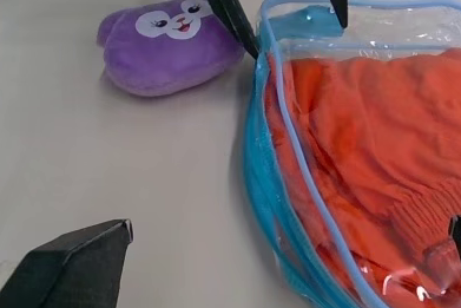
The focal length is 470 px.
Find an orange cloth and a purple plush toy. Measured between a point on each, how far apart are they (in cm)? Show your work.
Orange cloth: pixel (415, 141), depth ≈ 24.4 cm
Purple plush toy: pixel (169, 46), depth ≈ 27.8 cm
Gap across the image ≈ 15.0 cm
Depth gap = 27.8 - 24.4 = 3.4 cm
Total distance = √(gap across the image² + depth gap²) = √(15.0² + 3.4²) = 15.4 cm
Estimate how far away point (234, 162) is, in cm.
27.4
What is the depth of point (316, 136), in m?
0.245
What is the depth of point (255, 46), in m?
0.287
